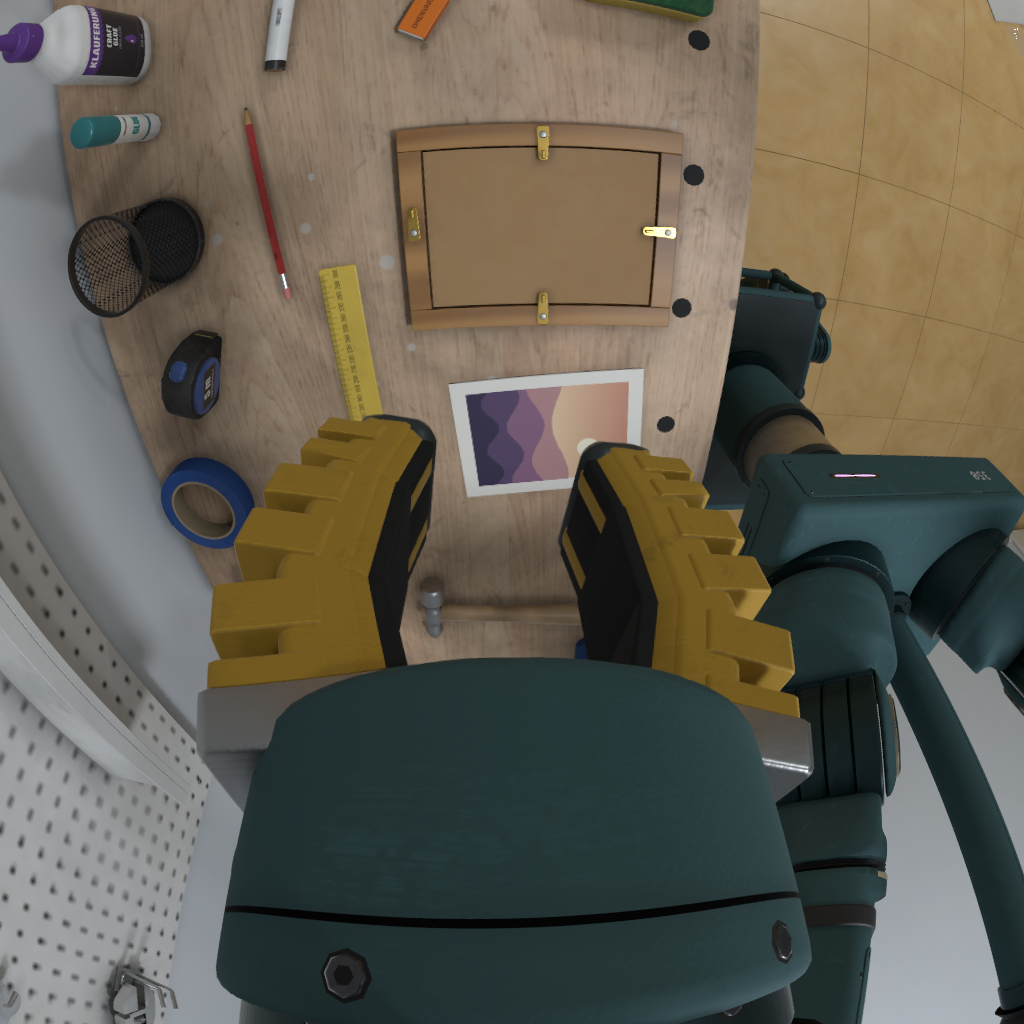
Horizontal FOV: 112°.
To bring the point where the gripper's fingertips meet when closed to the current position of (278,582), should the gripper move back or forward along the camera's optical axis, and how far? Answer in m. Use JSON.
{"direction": "back", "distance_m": 0.049}

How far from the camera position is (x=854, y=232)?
110.3 centimetres

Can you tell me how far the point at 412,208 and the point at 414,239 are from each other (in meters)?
0.025

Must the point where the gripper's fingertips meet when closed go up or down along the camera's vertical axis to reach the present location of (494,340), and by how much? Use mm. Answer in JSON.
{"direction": "up", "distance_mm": 149}

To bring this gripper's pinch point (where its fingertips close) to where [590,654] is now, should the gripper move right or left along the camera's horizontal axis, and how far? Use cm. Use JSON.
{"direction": "right", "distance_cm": 1.9}

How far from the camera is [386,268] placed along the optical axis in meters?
0.395

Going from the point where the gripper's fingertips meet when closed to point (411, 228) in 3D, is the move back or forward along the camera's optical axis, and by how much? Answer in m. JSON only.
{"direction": "forward", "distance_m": 0.241}

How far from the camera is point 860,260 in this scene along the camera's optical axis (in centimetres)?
115.3

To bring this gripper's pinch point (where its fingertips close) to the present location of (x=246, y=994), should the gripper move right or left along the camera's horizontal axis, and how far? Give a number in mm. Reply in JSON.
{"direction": "left", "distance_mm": 20}

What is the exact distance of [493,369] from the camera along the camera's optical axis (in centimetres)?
45.8

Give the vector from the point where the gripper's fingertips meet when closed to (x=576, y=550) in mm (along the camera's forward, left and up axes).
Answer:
(2, -17, -9)

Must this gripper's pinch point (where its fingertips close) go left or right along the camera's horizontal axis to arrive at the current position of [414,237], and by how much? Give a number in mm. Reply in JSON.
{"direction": "left", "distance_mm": 73}

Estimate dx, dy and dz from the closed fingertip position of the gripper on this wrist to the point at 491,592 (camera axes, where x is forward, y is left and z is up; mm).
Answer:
(522, 23, -99)

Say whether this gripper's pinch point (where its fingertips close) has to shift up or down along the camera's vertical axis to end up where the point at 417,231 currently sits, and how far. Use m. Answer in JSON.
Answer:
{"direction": "up", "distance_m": 0.216}

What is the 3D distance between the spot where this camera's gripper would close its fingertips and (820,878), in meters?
0.343

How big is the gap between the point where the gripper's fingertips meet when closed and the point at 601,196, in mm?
344

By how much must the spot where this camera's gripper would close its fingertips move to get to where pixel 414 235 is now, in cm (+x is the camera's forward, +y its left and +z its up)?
(24.4, 7.3, 21.3)

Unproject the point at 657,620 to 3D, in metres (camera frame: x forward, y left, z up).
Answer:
(0.079, -0.023, -0.017)
